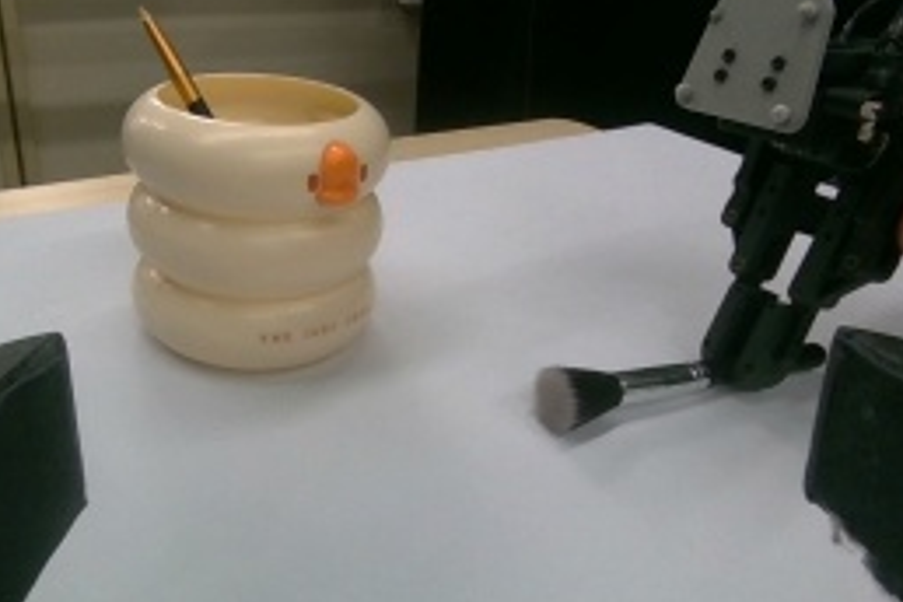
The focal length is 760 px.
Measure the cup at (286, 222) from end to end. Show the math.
Real span ~ 9.5 cm
Endpoints: (131, 222), (379, 222)
Span in pixels = 379 - 131 = 248 px
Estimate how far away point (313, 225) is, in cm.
27.4
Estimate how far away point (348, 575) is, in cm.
21.7
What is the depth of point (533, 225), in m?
0.462
